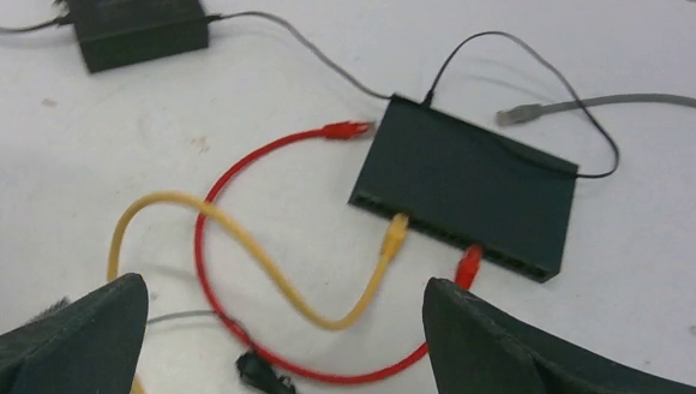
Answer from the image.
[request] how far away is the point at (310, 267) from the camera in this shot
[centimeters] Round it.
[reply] 37 cm.
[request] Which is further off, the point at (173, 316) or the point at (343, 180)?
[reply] The point at (343, 180).
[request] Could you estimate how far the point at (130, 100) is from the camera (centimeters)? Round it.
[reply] 41 cm.
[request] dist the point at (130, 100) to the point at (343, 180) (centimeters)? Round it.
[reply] 18 cm.
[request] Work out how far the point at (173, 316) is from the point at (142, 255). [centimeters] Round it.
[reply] 5 cm.
